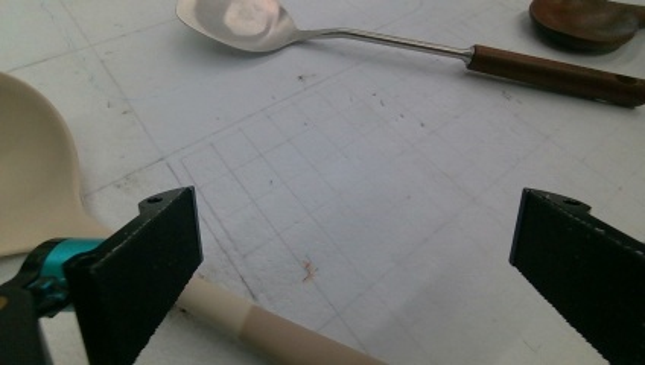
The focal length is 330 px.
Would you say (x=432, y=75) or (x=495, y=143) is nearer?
(x=495, y=143)

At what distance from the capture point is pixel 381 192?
18.4 centimetres

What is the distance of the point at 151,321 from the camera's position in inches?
2.78

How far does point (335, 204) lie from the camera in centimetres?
17.8

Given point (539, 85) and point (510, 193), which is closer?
point (510, 193)

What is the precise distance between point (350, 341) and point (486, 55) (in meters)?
0.21

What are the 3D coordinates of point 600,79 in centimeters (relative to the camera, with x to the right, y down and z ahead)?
(19.4, -7.1, 22.7)

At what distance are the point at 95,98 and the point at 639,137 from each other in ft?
1.19

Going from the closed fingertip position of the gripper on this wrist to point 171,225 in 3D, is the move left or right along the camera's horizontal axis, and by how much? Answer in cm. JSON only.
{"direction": "left", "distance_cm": 4.8}

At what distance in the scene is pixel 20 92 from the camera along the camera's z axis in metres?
0.16

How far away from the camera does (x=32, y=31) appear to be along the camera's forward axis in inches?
9.69

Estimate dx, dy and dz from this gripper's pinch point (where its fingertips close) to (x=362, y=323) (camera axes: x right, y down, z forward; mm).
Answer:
(8, 56, 32)

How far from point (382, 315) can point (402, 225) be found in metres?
0.05

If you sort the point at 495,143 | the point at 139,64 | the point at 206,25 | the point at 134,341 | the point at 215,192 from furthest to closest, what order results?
the point at 206,25, the point at 139,64, the point at 495,143, the point at 215,192, the point at 134,341

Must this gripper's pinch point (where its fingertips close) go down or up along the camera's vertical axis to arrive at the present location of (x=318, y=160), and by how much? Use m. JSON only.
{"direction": "up", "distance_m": 0.019}

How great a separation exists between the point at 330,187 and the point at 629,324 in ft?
0.44

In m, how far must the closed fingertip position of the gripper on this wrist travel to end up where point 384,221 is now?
0.07

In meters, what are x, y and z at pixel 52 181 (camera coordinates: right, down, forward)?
(-0.136, 0.000, 0.165)

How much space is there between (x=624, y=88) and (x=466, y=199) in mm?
154

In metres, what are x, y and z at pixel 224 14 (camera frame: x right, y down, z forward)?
(-0.081, -0.140, 0.273)

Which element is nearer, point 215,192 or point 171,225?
point 171,225

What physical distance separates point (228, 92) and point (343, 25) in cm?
12.0

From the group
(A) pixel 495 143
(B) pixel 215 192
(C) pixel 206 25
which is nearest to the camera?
(B) pixel 215 192

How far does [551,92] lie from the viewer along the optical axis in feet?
0.79

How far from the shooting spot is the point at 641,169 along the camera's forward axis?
0.20m

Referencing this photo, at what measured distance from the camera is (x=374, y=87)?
0.764 feet

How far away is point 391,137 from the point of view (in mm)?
207
